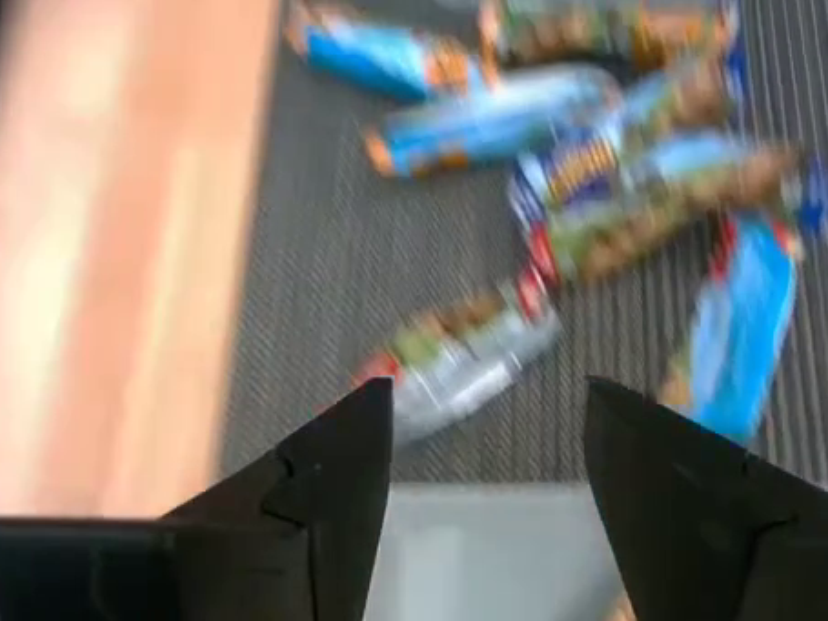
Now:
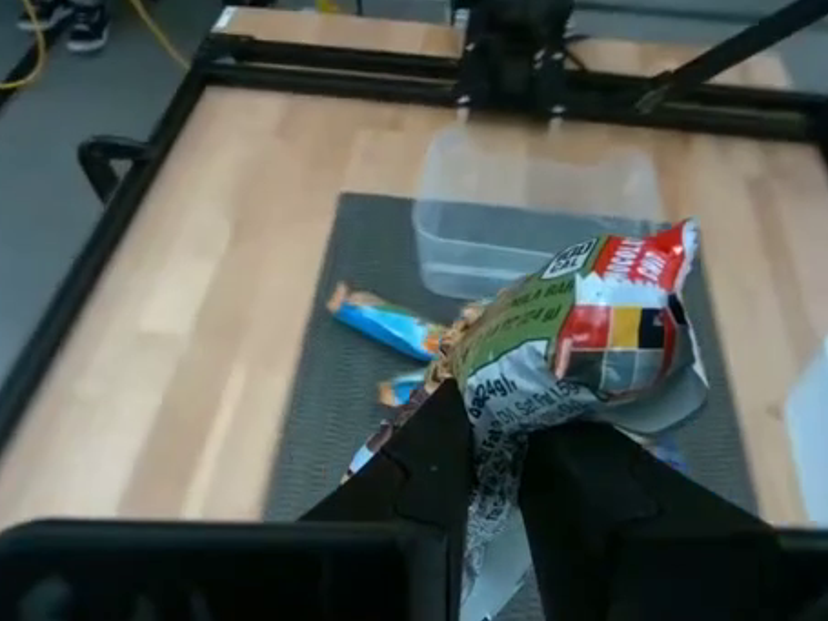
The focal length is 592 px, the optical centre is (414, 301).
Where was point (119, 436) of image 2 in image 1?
[53, 251]
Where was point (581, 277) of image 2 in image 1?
moved
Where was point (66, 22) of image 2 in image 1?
out of view
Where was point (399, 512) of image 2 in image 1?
on the gripper
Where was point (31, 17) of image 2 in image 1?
out of view
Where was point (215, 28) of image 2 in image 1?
out of view
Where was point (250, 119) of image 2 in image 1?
out of view
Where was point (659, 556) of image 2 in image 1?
on the gripper
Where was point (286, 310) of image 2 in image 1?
[238, 58]
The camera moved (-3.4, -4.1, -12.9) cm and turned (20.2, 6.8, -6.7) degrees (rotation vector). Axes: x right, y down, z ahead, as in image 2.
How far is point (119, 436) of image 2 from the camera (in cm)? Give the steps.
In image 1: (53, 251)
Lens distortion: small
Corrected for the turn = (53, 251) rotated by (-20.2, -6.8, 6.7) degrees = (-64, 416)
Shift in x = -64 - 119 = -183 px
Pixels from centre = -64 - 414 = -478 px
Depth = (focal length * move right - pixels from centre * move ahead) / shift = (592 * (-3.4) - (-478) * (-12.9)) / (-183) = (-2012.8 - 6166.2) / (-183) = -8179 / (-183) = 44.7 cm
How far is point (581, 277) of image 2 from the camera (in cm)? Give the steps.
In image 1: it moved, so can't triangulate
Estimated depth: about 8.3 cm
